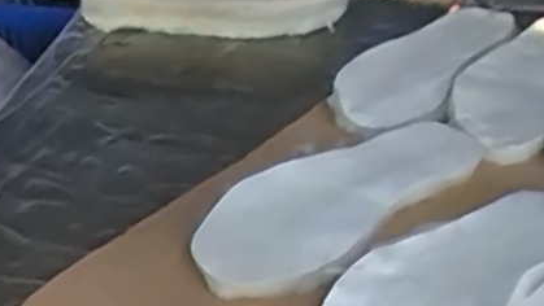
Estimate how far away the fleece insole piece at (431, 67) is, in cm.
70.0
